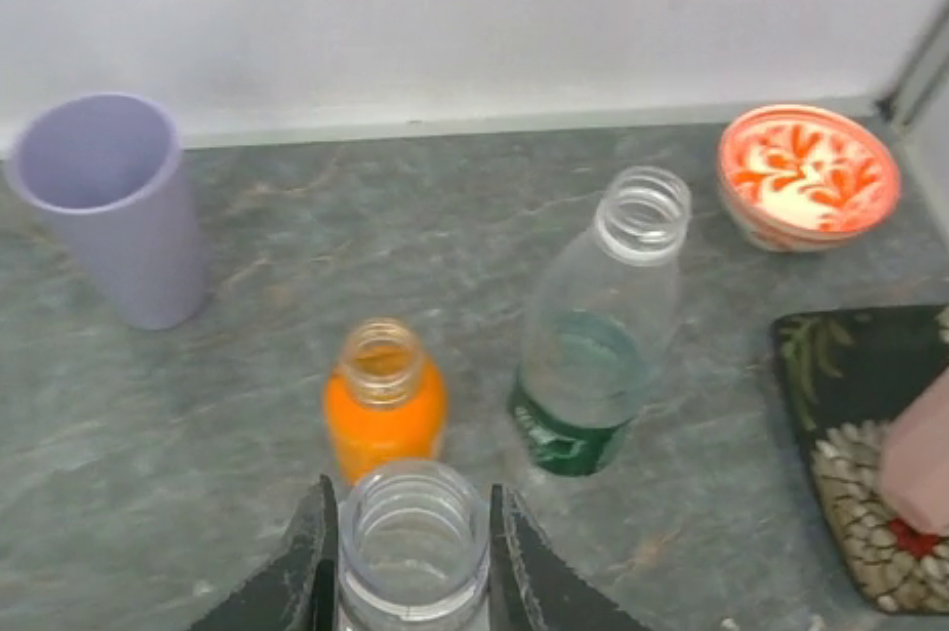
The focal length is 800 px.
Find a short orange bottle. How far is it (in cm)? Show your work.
Position in the image: (386, 396)
Edges: (324, 412), (442, 376)
Span in pixels = √((442 - 324)² + (412 - 376)²) = 123 px
Real span ≈ 6.2 cm
Distance = focal length · real span / span in pixels = 800 · 6.2 / 123 = 40.3 cm
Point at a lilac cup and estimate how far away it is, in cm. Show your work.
Position in the image: (95, 164)
Edges: (54, 109), (208, 290)
Span in pixels = √((208 - 54)² + (290 - 109)²) = 238 px
Real span ≈ 13.3 cm
Distance = focal length · real span / span in pixels = 800 · 13.3 / 238 = 44.7 cm
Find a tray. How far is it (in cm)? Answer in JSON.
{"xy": [851, 365], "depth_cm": 49.9}
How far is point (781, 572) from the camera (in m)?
0.45
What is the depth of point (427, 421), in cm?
40.1
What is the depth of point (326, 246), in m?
0.55
